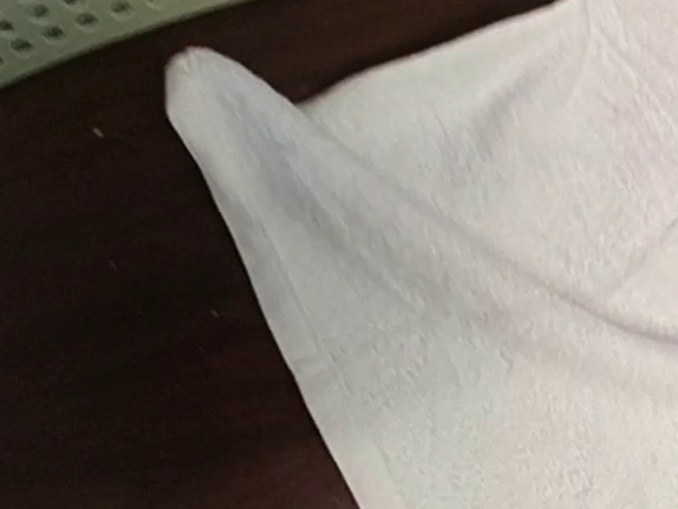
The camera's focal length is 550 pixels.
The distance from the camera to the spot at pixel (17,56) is 197 mm.
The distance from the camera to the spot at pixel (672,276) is 207 mm.
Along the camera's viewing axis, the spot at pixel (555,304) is 201 mm out.
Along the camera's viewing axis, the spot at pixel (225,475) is 184 mm out.
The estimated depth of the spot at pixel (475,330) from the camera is 199 mm.
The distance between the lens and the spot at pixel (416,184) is 210 mm.
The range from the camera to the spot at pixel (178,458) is 184 mm.
